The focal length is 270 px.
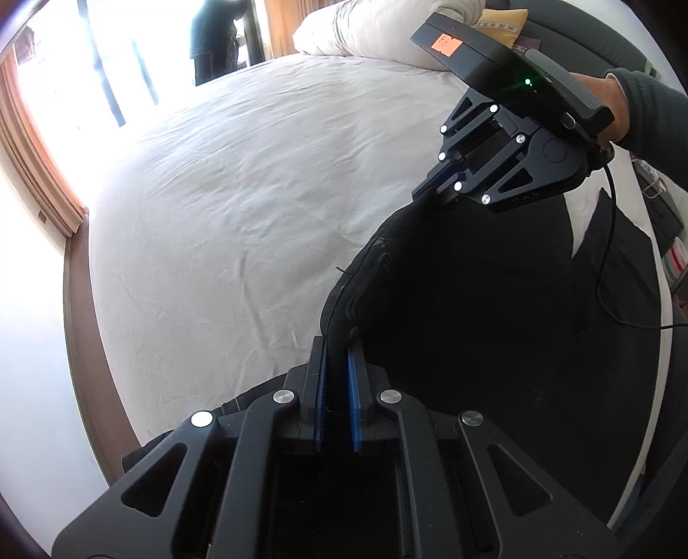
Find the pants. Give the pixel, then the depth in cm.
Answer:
(495, 310), 15.6 cm

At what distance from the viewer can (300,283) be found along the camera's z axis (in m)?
0.190

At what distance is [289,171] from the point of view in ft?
0.902

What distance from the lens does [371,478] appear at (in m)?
0.107

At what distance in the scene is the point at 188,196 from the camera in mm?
270

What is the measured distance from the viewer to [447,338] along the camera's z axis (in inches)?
5.82

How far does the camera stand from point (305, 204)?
237 mm

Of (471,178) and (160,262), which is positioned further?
(160,262)

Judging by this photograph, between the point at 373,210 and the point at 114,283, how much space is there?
0.277 m

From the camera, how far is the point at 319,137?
0.324 meters

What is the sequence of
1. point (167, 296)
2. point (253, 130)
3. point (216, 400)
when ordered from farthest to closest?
point (253, 130)
point (167, 296)
point (216, 400)

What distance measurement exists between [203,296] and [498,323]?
216mm

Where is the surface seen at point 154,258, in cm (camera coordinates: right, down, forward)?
(-18.4, -2.3, 21.8)

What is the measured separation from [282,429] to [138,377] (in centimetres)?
17.6

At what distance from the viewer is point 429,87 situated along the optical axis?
0.496 meters

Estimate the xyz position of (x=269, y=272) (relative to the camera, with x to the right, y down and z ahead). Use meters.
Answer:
(-0.052, -0.007, 0.198)

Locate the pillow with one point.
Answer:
(370, 31)

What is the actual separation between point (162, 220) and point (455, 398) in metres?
0.322
